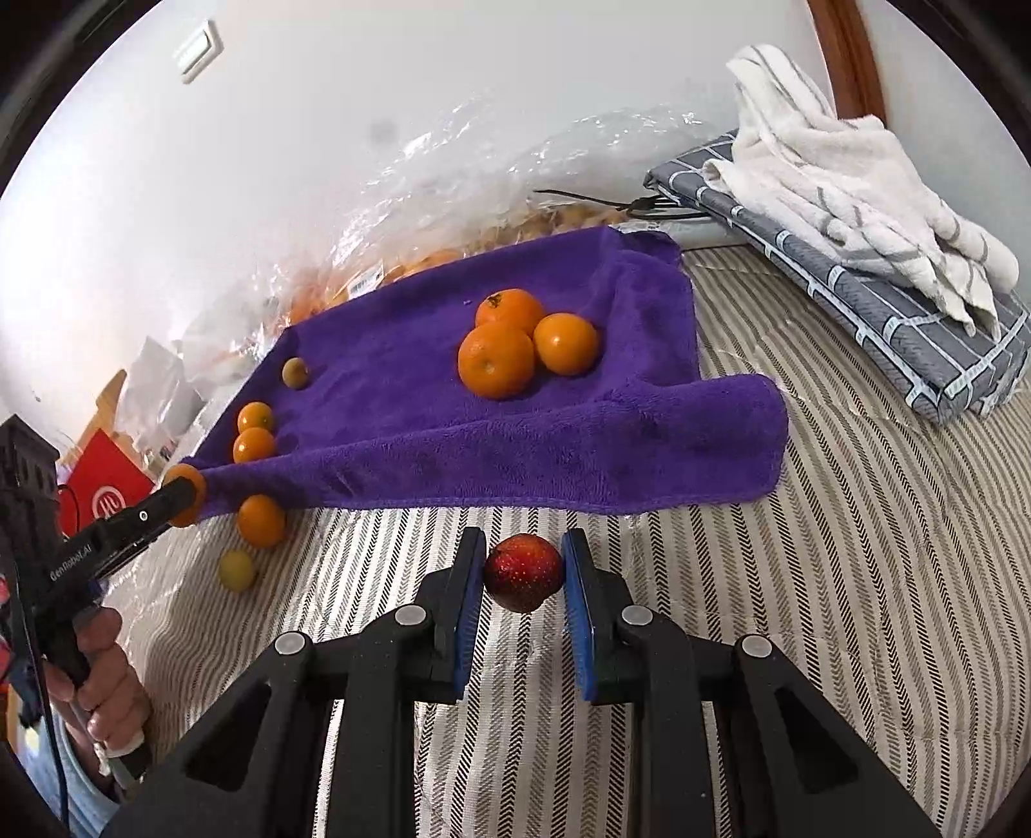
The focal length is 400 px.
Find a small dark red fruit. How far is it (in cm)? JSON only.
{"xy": [524, 572], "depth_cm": 10.6}
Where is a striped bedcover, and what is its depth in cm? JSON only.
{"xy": [838, 548], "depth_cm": 10.2}
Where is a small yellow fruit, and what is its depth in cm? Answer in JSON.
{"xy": [237, 569], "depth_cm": 16.9}
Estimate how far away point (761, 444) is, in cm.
12.2
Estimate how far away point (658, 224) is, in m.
0.270
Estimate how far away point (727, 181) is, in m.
0.197
